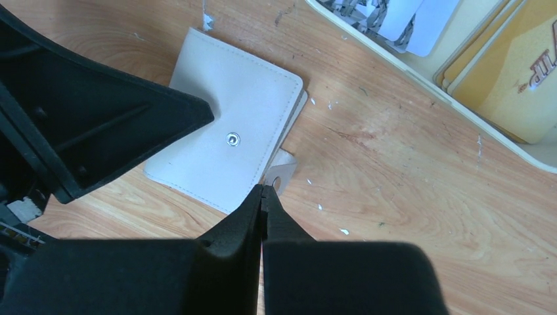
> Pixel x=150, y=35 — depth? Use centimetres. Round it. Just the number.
18
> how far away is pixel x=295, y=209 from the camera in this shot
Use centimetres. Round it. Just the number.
20
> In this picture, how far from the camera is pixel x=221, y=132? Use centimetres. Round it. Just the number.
18
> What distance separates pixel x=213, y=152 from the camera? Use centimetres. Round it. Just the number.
18
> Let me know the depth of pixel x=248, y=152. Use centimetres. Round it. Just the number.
18
